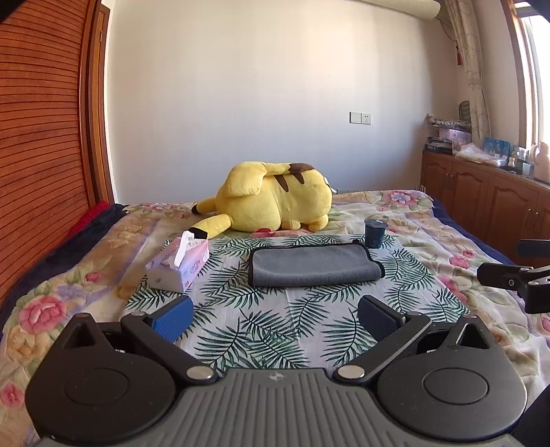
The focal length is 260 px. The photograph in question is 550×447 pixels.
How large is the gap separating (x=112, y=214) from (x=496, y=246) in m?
1.79

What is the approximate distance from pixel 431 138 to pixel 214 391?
2.07 m

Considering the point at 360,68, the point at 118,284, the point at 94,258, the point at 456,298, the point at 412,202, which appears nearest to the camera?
the point at 456,298

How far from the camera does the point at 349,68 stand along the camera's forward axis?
1.41m

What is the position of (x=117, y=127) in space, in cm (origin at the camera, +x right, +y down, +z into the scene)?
(-113.6, -78.6, 143.3)

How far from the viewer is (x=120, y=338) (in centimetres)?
8.1

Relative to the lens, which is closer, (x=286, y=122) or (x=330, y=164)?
(x=286, y=122)

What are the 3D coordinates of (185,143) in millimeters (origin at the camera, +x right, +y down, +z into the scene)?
(-613, -632, 1549)

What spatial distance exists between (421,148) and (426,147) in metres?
0.04

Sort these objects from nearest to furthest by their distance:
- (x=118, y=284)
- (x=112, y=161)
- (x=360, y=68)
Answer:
(x=118, y=284)
(x=360, y=68)
(x=112, y=161)

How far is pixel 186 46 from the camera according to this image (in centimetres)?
126.1

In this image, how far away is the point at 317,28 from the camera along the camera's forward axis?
1.28 meters

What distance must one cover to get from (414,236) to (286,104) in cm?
121.2

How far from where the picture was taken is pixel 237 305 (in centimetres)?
42.2

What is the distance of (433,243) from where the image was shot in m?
0.68

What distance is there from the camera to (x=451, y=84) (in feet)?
4.70

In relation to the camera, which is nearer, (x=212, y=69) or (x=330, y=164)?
(x=212, y=69)

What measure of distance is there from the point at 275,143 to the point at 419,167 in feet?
3.69

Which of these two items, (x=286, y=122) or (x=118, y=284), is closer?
(x=118, y=284)

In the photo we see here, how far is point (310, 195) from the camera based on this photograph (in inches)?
30.02

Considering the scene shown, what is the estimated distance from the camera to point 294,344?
34.4 cm

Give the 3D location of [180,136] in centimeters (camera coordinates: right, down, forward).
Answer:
(-64.9, -67.7, 152.4)

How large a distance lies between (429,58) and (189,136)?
1921 mm
